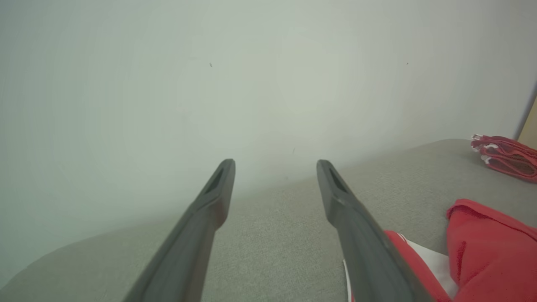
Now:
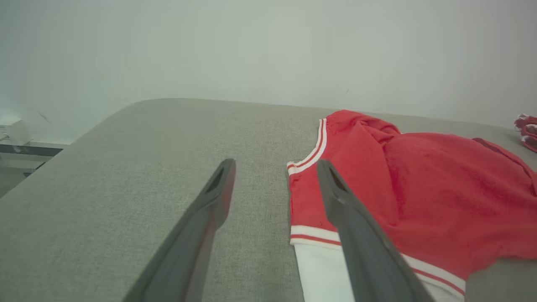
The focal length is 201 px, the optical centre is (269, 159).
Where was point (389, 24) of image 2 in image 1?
[314, 73]
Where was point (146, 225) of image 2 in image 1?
out of view
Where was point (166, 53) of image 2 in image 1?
[55, 174]
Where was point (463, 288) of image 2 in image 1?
out of view
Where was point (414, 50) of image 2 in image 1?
[345, 91]
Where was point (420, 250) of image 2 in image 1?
out of view
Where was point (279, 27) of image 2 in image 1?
[194, 107]
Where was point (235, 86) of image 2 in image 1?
[162, 184]
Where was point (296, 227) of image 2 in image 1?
out of view
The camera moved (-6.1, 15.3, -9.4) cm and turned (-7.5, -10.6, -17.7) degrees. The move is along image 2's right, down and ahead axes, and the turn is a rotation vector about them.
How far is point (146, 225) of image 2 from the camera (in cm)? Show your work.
Match in image 1: out of view, so can't triangulate
Depth ≈ 19.0 cm
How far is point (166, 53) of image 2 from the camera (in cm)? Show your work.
Match in image 1: (55, 174)
Lens distortion: too large to triangulate
Depth ≈ 56.7 cm
